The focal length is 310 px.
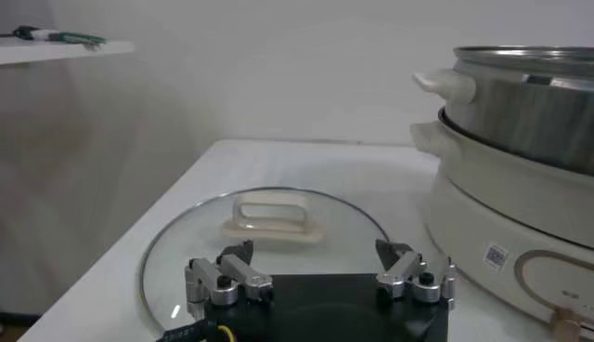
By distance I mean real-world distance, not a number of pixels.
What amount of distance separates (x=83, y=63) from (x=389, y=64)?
66.0cm

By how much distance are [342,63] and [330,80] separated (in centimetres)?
4.1

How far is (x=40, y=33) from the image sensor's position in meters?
0.49

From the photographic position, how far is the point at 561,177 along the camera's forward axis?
218 mm

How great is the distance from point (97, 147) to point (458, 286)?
819mm

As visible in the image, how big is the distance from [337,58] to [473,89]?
0.39 meters

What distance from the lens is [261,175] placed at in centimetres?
54.0

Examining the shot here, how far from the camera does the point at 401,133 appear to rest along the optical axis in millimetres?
675

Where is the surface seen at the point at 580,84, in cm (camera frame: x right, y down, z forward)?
(18.6, -5.9, 20.0)

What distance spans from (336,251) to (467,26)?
0.51m

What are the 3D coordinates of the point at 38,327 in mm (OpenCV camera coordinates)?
(-230, 135, 266)

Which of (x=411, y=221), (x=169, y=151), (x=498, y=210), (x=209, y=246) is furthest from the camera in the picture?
(x=169, y=151)

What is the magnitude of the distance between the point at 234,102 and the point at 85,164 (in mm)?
436

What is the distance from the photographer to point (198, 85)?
66.7cm

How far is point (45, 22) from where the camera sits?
2.089 feet

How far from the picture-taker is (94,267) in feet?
1.09

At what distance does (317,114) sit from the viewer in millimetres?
673

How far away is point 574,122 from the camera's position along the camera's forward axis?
207 mm

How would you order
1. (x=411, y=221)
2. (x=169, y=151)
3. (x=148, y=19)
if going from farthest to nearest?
(x=169, y=151), (x=148, y=19), (x=411, y=221)

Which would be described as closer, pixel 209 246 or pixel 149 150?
pixel 209 246

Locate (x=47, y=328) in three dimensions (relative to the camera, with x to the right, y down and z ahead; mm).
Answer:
(-221, 135, 265)

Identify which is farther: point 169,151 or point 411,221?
point 169,151
